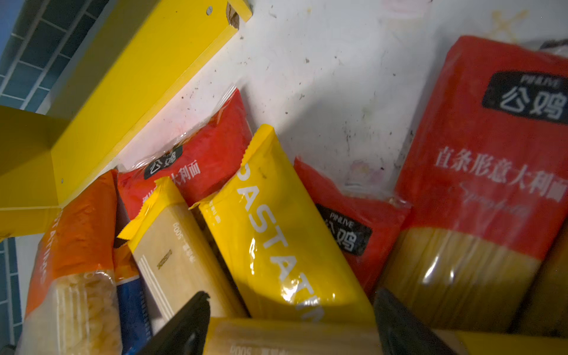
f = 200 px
depth order pixel 107,298 vs the yellow pack @ 288,338 - farther - Pixel 107,298.
farther from viewpoint pixel 329,249 vs pixel 164,14 - Pixel 164,14.
depth of pixel 368,269 - 13 centimeters.
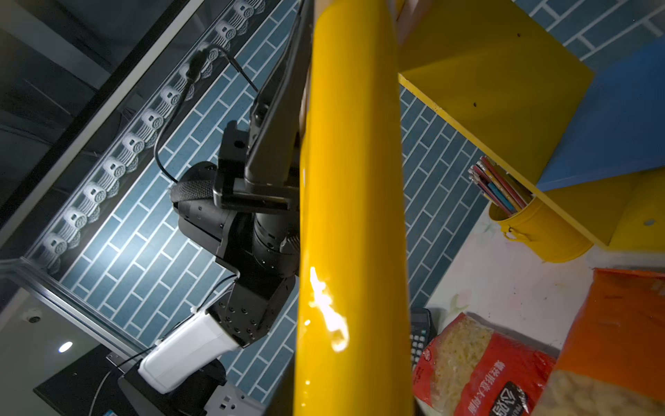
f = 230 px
depth of the yellow pencil cup @ 536,231 - 37 centimeters.
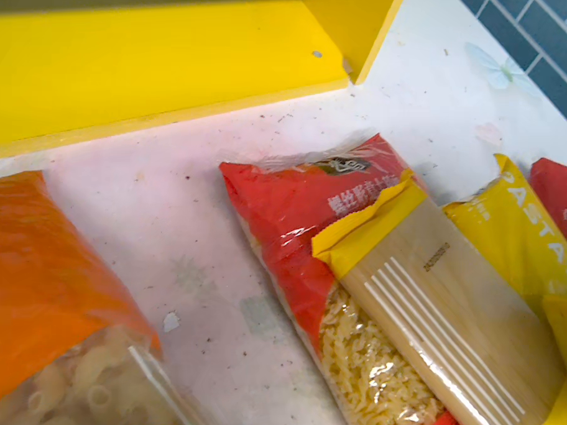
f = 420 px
depth of pixel 270,87 - 38 centimeters.
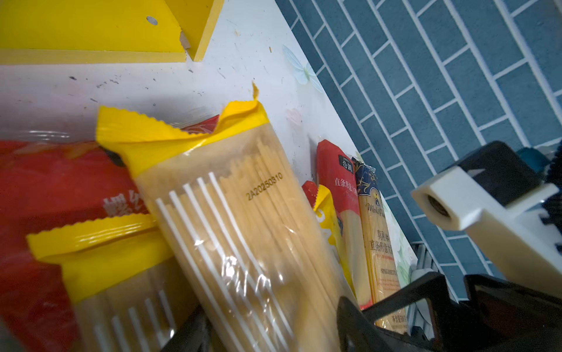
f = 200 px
depth of the red bag @ 45,188 - 9 centimeters.
